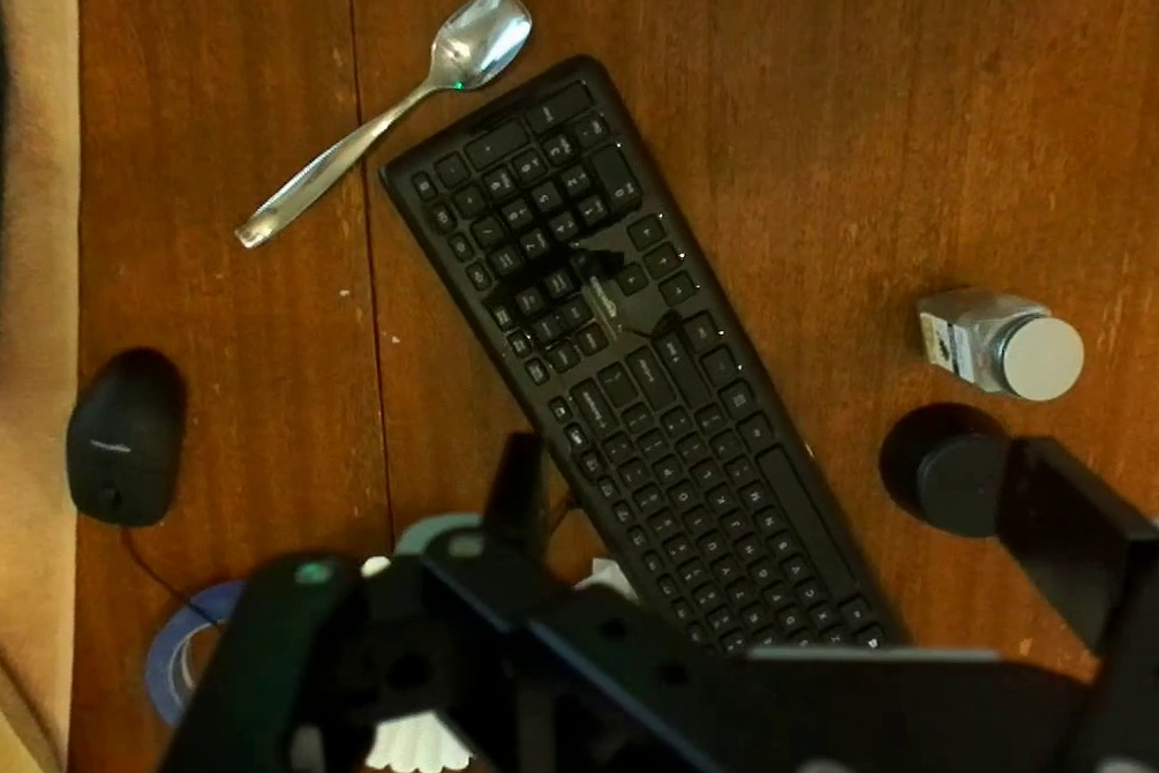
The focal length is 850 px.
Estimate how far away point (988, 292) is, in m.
0.484
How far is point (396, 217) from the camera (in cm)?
48.8
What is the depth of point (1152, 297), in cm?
52.4
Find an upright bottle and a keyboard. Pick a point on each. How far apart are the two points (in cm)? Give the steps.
Upright bottle: pixel (965, 330), depth ≈ 44.8 cm
Keyboard: pixel (647, 380), depth ≈ 49.6 cm
Offset in the image plane ≈ 16.9 cm
Depth offset = 49.6 - 44.8 = 4.8 cm
Total distance = √(offset in the image plane² + depth offset²) = √(16.9² + 4.8²) = 17.6 cm
